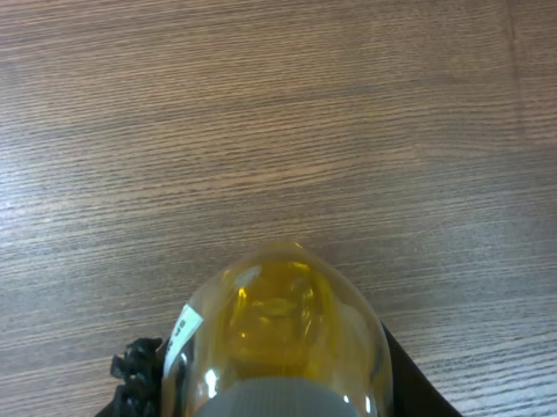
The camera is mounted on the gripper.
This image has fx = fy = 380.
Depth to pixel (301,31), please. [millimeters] 236 mm
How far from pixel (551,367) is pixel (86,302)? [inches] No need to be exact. 11 in
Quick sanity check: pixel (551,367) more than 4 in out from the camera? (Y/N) Y
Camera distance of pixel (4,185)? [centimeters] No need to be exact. 22 cm
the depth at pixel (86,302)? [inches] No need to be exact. 9 in
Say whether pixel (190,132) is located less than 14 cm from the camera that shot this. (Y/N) N
